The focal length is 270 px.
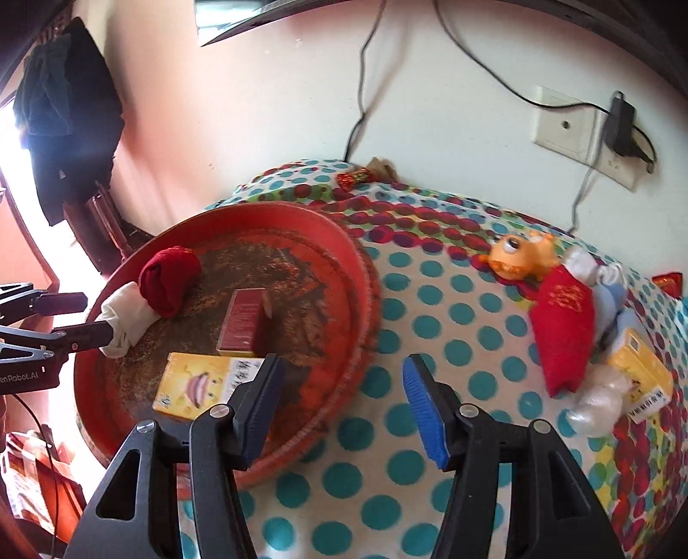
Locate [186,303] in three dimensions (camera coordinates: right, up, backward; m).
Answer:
(-0.165, -0.012, -0.246)

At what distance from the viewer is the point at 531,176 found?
27.0 cm

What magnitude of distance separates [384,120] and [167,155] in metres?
0.796

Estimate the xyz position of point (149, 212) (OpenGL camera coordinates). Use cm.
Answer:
(-108.6, 44.9, -115.5)

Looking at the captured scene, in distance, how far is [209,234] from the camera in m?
0.317

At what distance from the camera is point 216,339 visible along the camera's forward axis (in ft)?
0.699

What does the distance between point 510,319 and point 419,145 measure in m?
0.278

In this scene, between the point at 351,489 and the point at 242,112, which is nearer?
the point at 351,489

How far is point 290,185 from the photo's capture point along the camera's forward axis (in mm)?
356

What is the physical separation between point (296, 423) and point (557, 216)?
1.353ft

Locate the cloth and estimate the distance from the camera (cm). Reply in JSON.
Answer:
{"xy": [430, 326], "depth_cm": 20.7}

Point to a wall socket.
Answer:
[563,124]

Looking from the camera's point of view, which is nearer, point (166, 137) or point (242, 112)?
point (242, 112)

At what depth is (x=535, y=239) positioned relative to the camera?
21.2 centimetres

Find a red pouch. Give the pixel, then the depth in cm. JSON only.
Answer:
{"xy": [563, 326], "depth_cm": 13.8}

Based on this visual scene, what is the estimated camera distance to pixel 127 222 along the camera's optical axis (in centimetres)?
167.5

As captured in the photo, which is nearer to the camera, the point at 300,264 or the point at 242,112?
the point at 300,264

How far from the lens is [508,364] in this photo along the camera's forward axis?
17.4 centimetres

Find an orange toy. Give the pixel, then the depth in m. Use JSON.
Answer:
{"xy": [520, 257], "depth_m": 0.202}

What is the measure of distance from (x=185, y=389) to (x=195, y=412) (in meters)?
0.020

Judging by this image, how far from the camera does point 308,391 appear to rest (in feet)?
0.582
